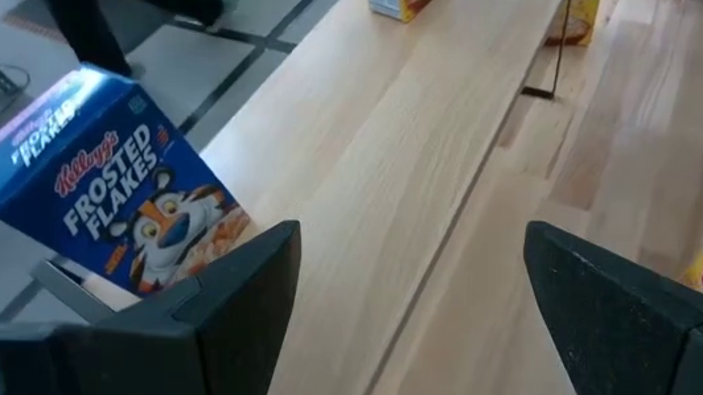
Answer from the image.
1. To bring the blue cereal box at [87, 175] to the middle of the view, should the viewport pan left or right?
left
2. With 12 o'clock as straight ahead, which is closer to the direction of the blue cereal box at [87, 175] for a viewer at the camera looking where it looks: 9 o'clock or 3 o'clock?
9 o'clock
